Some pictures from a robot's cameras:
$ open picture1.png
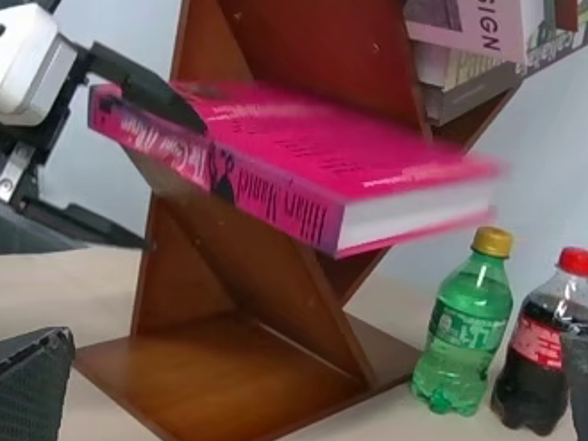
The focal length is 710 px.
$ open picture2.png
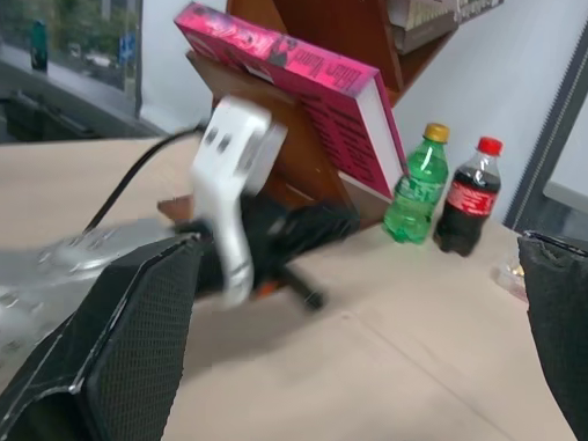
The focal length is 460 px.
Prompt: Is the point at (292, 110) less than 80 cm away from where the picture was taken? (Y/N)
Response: Y

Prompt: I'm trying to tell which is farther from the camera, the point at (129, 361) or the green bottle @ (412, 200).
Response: green bottle @ (412, 200)

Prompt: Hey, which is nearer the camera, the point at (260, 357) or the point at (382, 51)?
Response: point at (260, 357)

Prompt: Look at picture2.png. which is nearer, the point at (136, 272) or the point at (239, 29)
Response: point at (136, 272)

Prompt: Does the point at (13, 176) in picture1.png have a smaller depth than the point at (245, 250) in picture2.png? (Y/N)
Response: N

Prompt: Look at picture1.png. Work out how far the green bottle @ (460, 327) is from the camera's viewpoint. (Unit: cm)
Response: 56.4

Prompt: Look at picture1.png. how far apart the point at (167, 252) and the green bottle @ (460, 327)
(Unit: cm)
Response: 25.2

